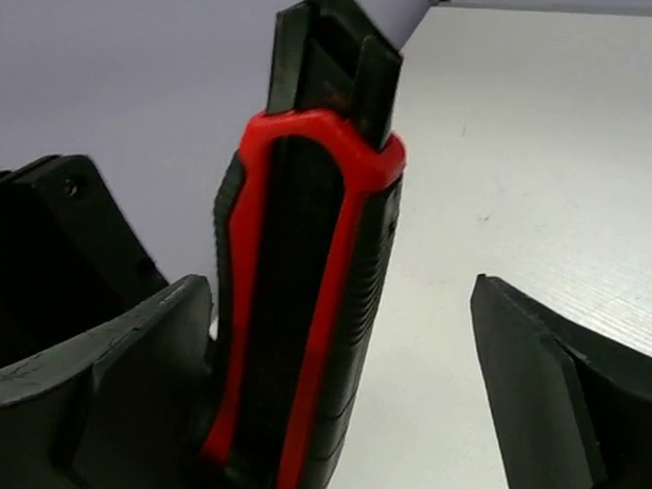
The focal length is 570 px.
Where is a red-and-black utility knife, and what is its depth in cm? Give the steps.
Position in the image: (306, 204)
Edge pixels: (216, 236), (384, 274)
Size in pixels = sqrt((384 - 216)^2 + (274 - 236)^2) = 172 px
Physical size: about 3.5 cm
Distance = focal length * physical size / size in pixels = 570 * 3.5 / 172 = 11.6 cm
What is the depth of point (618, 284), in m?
0.487
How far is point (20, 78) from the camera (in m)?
0.586
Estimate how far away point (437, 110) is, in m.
0.730
